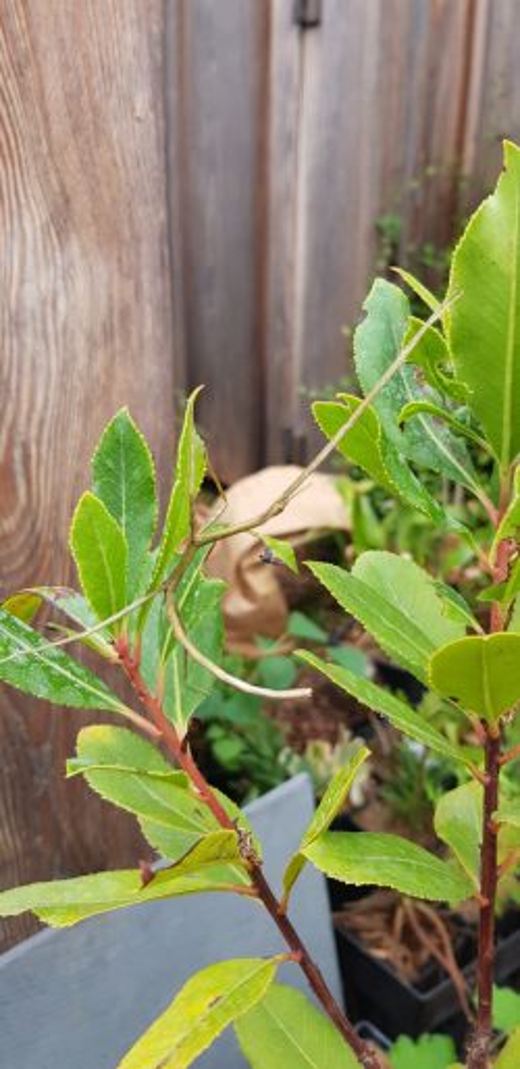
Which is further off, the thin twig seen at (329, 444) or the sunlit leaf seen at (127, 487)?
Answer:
the sunlit leaf
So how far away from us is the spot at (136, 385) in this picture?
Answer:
0.703 m
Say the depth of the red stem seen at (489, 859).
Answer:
0.471 m
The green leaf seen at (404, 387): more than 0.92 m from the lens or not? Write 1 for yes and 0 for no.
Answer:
0
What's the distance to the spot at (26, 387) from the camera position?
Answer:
0.643 m
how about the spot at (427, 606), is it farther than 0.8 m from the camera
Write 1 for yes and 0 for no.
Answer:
0
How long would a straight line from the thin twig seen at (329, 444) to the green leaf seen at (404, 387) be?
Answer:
0.074 m
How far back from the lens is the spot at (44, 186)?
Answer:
0.623 m
